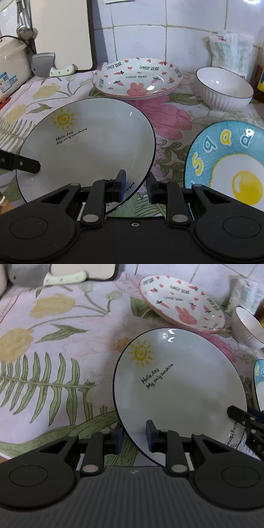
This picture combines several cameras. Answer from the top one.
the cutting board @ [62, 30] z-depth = 35.8 centimetres
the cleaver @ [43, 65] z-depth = 44.6 centimetres
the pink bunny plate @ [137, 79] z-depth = 34.6 centimetres
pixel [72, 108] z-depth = 24.2 centimetres
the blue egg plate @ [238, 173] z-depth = 16.6 centimetres
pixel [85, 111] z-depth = 24.2 centimetres
